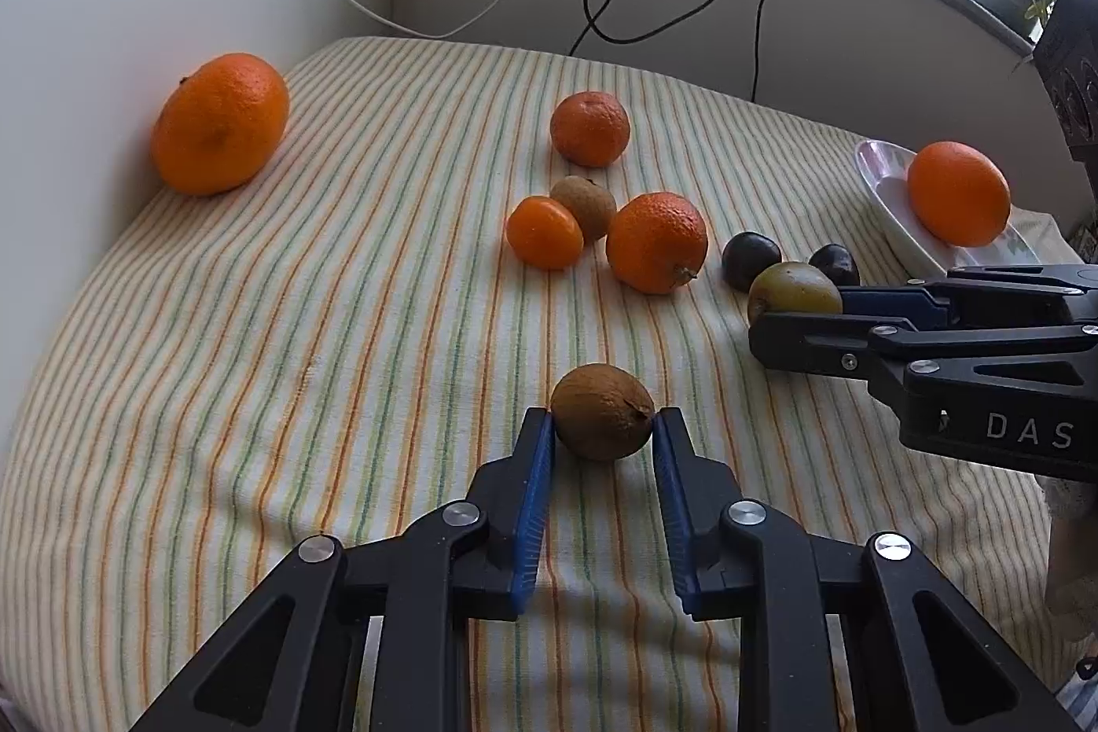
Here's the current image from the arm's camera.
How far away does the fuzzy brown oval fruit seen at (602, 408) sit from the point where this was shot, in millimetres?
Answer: Roughly 113 millimetres from the viewpoint.
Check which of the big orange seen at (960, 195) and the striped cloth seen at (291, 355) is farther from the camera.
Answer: The big orange, I'd say.
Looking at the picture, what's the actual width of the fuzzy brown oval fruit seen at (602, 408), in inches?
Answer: I'd say 1.0 inches.
